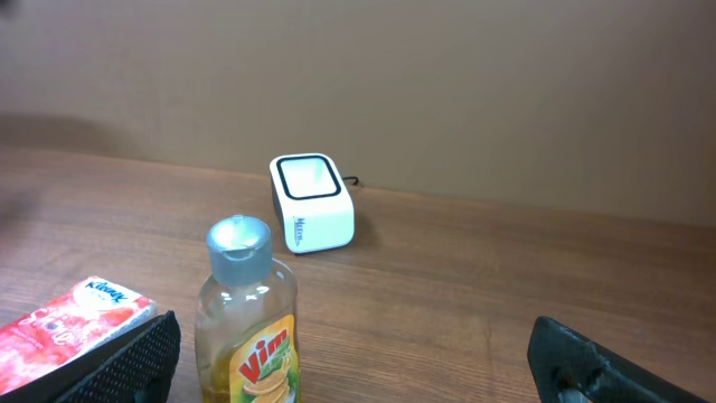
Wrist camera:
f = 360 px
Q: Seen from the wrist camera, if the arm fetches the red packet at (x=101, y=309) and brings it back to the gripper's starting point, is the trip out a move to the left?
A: Yes
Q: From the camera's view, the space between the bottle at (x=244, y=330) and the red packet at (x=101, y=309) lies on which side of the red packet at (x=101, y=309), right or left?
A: Right
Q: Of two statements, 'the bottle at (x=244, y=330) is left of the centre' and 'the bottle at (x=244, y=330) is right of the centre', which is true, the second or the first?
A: The first
